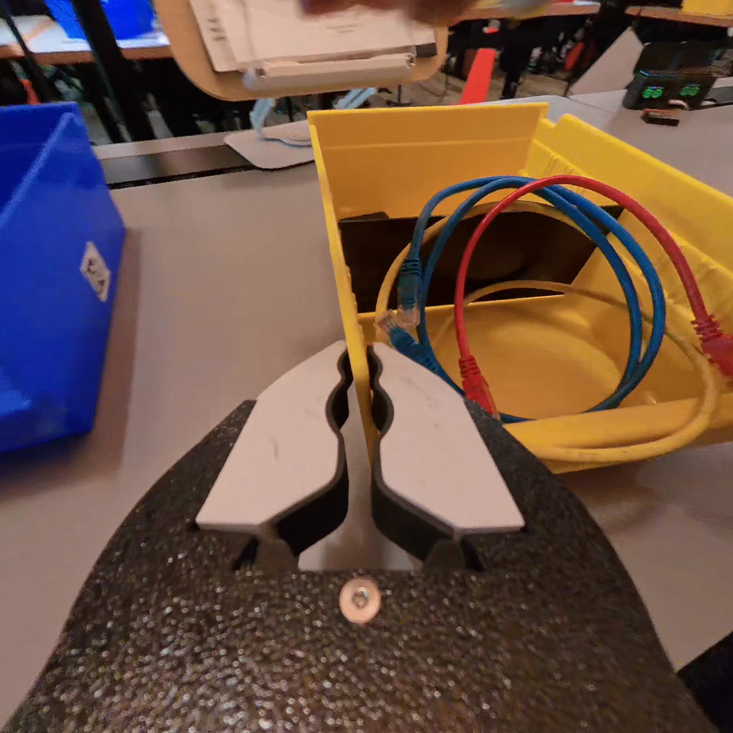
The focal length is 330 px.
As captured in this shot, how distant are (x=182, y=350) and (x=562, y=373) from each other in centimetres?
27.0

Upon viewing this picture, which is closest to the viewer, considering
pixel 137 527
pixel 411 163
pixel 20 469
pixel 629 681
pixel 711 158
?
pixel 629 681

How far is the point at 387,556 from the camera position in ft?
0.519

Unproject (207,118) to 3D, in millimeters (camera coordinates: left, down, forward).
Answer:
(827, -1286, 1737)

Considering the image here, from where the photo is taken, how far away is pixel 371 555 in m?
0.158

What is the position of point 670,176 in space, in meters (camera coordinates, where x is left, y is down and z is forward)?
(-0.179, -0.112, 0.200)

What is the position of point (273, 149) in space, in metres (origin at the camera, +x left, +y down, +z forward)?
(0.140, -0.325, 0.502)

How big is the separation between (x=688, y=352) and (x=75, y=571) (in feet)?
1.047

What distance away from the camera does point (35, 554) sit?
15.5cm

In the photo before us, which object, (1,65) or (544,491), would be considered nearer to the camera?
(544,491)

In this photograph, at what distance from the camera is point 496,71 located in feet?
13.553

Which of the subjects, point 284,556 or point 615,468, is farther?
point 615,468

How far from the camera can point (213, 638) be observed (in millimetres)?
44

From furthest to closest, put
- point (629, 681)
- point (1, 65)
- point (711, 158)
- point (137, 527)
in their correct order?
point (1, 65), point (711, 158), point (137, 527), point (629, 681)

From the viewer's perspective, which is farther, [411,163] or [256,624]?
[411,163]

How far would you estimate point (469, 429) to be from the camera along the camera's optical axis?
85 millimetres

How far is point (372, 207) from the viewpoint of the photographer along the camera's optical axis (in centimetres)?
33.1

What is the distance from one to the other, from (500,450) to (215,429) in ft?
0.232

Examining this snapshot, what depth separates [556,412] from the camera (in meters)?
0.207

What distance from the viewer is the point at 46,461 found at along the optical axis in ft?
0.607

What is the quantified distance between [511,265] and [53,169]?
12.55 inches

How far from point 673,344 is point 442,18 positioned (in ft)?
0.667

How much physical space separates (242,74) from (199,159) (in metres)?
0.161
